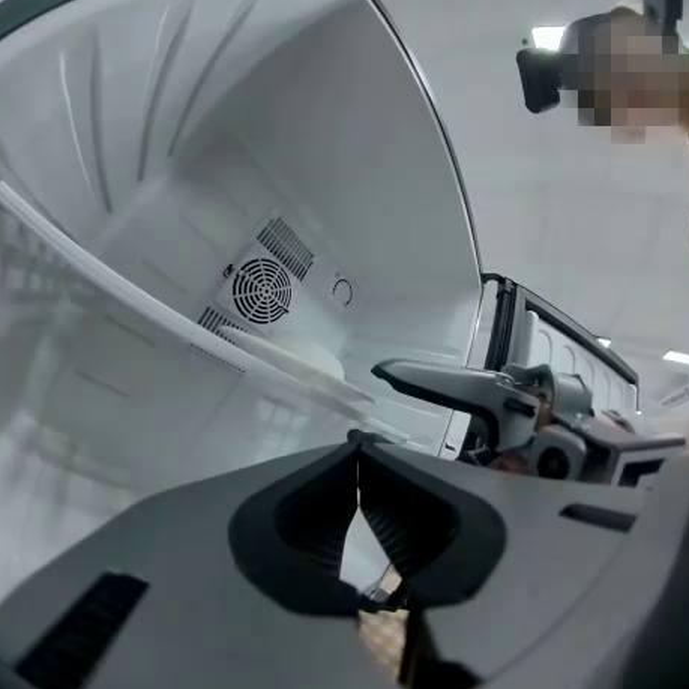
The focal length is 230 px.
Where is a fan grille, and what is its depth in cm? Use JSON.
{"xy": [261, 284], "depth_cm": 26.7}
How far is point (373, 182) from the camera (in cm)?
22.2
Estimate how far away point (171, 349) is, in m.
0.20
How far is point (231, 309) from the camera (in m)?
0.24
